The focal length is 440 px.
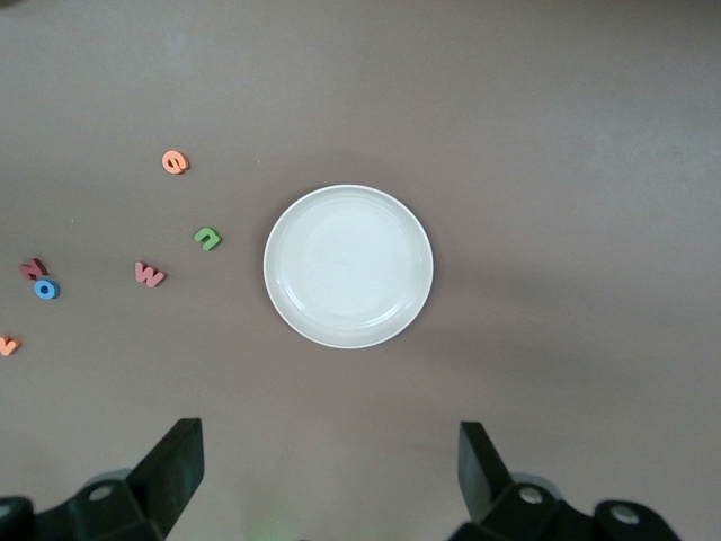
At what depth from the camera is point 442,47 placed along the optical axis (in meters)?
0.469

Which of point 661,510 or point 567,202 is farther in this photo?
point 661,510

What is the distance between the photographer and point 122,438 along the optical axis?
0.605 m

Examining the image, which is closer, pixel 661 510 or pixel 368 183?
pixel 368 183

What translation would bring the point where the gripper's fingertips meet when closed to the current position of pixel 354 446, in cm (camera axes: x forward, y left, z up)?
(43.9, 0.2, -18.2)

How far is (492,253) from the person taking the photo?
1.733 ft

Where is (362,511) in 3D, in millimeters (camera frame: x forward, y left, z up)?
(631, 2, -348)

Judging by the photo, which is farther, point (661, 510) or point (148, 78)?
point (661, 510)

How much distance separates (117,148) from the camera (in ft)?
1.643

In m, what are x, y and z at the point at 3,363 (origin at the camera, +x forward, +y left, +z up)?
(0.575, 0.479, -0.121)

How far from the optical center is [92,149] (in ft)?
1.646

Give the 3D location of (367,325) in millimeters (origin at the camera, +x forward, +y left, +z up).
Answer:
(547, -6, -66)

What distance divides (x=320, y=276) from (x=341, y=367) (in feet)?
0.418

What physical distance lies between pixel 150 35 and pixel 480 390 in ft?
1.892

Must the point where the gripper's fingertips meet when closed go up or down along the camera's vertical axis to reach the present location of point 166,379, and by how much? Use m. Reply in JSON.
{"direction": "down", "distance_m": 0.083}

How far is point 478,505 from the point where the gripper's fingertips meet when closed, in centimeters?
5.9

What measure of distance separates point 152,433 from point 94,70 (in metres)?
0.465

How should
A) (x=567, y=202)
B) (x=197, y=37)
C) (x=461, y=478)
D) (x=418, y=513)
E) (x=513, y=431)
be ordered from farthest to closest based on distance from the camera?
(x=418, y=513), (x=513, y=431), (x=567, y=202), (x=197, y=37), (x=461, y=478)

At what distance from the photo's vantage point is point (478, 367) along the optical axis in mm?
568

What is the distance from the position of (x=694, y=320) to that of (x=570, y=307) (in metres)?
0.161

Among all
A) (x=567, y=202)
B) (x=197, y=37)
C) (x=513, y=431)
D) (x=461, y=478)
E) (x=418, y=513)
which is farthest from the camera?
(x=418, y=513)

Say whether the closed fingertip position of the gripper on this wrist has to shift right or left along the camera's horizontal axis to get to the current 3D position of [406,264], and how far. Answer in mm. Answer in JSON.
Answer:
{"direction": "right", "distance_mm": 62}

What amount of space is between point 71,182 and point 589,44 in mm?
608

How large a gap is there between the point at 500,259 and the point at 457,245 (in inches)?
2.21

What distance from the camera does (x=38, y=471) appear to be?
0.620m

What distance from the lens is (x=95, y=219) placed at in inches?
20.60

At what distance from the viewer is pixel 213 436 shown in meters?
0.602
